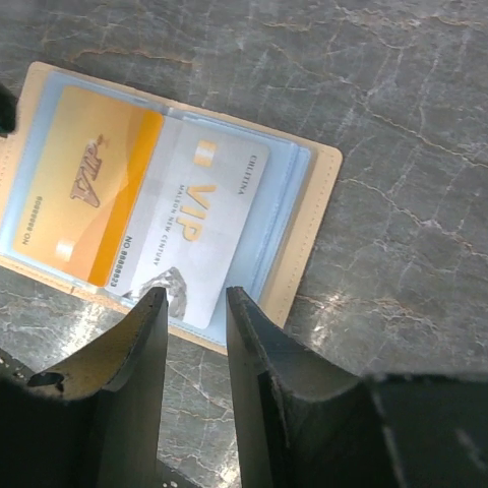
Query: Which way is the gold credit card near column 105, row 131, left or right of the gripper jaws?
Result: left
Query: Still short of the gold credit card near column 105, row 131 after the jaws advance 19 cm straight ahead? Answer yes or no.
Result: no
